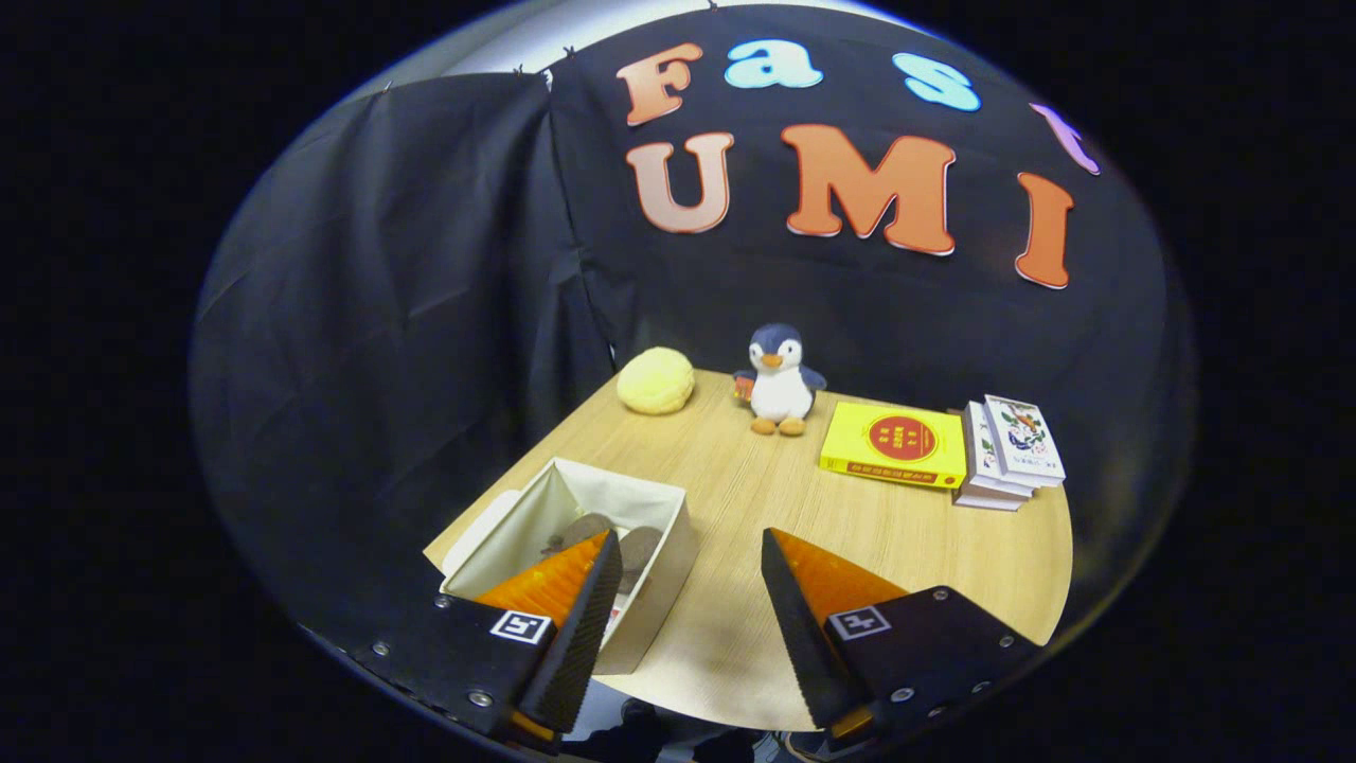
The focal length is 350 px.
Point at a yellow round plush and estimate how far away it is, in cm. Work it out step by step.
Location: (657, 379)
Edges: (618, 380), (694, 380)
Span in the image = 694 − 618 = 76 px
Physical span ≈ 16.4 cm
Depth = focal length × physical span / span in the image = 350 × 16.4 / 76 = 75.5 cm
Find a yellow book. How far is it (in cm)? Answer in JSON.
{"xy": [896, 443], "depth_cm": 53.5}
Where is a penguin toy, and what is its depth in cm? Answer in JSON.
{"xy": [784, 379], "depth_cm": 65.0}
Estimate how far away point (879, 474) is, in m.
0.515
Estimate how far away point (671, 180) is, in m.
0.741
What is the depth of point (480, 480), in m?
0.939
